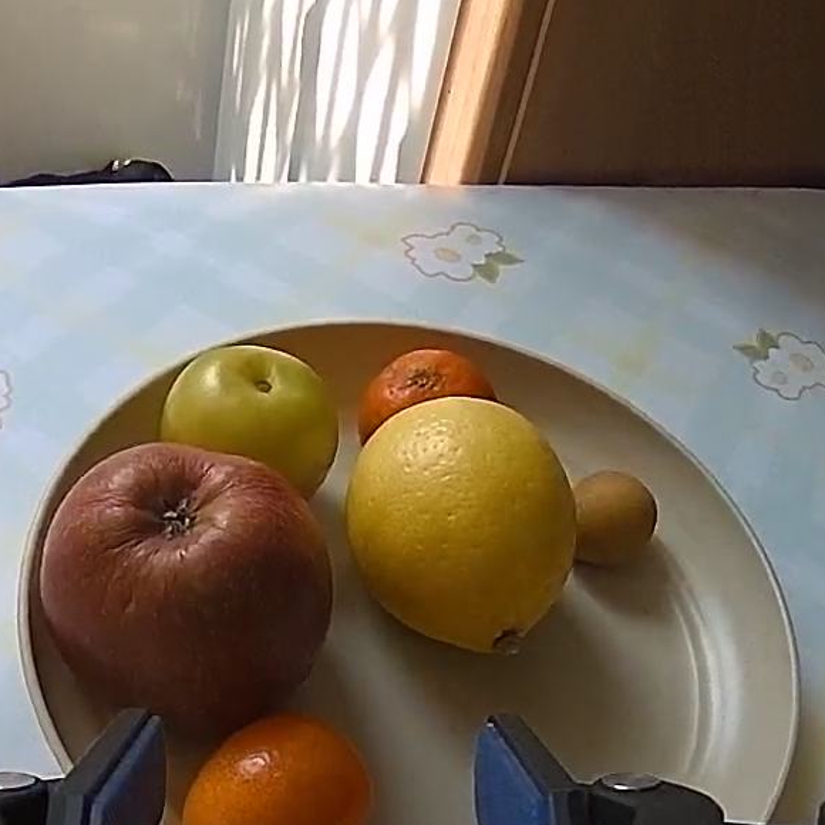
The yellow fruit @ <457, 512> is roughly 5.6 cm across.
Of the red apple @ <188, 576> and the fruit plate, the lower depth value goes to the red apple.
